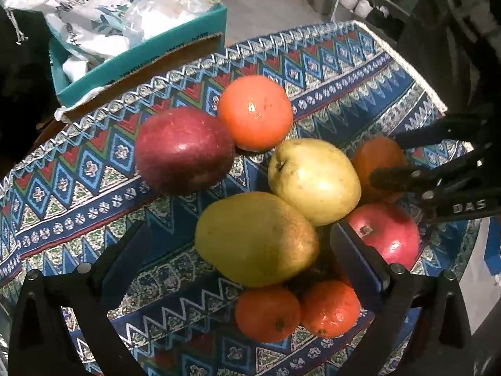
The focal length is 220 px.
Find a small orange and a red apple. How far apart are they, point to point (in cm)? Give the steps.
Small orange: at (267, 313), depth ≈ 11.0 cm
Red apple: at (185, 150), depth ≈ 13.5 cm
Gap in the image plane ≈ 11.6 cm
Depth gap = 13.5 - 11.0 = 2.5 cm
Total distance = √(gap in the image plane² + depth gap²) = √(11.6² + 2.5²) = 11.9 cm
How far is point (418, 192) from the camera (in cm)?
9.9
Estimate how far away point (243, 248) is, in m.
0.12
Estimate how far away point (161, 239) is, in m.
0.16
